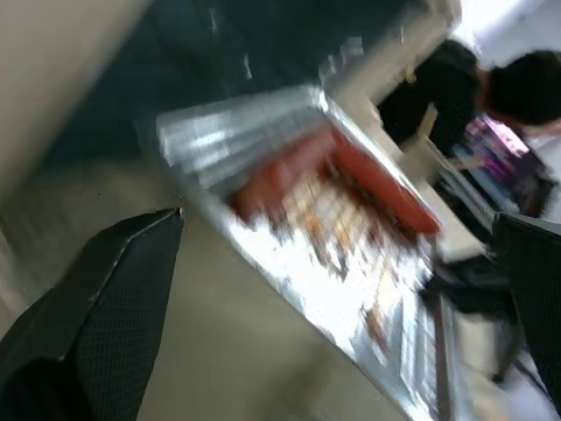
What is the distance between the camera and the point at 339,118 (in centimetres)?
33.2

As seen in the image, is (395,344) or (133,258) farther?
(395,344)

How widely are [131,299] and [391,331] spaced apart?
144 millimetres

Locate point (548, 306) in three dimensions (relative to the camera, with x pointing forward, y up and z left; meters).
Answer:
(0.077, -0.017, -0.046)

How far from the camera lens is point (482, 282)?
253mm

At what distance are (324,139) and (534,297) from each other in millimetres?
204

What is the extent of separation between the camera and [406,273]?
0.246 m

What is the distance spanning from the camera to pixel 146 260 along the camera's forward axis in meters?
0.082

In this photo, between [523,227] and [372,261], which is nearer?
[523,227]

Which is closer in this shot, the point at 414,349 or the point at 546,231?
the point at 546,231

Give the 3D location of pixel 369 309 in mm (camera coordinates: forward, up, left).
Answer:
(194, -42, -38)

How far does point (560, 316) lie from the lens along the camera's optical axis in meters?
0.074

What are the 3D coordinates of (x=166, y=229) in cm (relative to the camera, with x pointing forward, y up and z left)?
(9.2, -0.4, 2.2)

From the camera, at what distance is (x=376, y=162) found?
28.7 centimetres

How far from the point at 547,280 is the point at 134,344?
71 millimetres

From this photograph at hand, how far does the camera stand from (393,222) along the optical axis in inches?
11.09

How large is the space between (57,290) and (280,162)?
160 mm

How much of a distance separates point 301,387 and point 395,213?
11.8 cm

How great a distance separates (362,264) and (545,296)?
0.471 feet

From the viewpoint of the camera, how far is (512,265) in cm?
9.2

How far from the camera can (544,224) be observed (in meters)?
0.088
